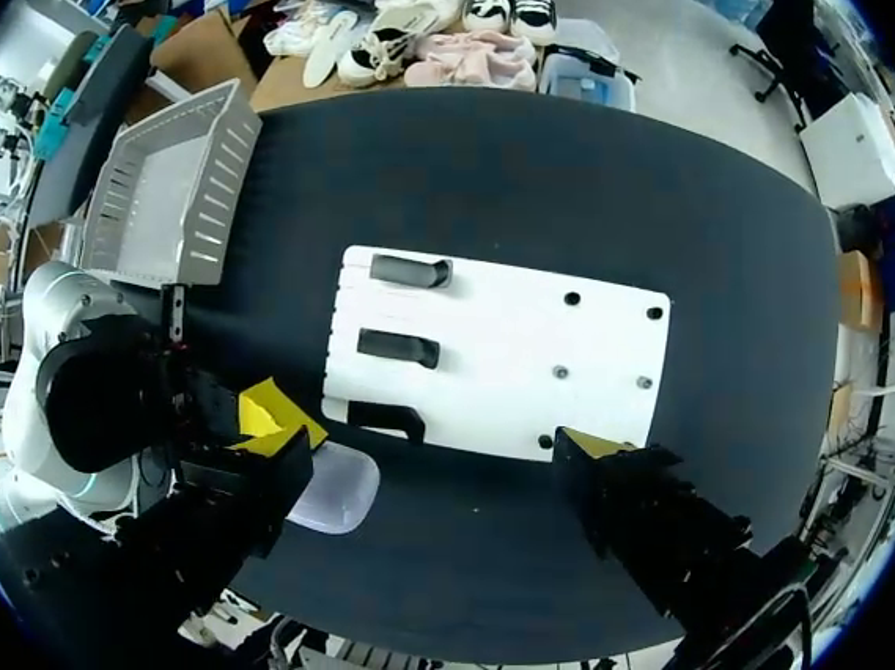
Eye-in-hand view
is the board at (600, 342) over 9.6 centimeters wide
True or false? True
Can you tell how far the case at (335, 489) is from the camera, in centimetres? Round it. Leave out the unit. 11
Estimate, in the real 3D scene, the distance from the case at (335, 489) to the board at (600, 342). (in centimetres) Round it. Leave out the unit. 23
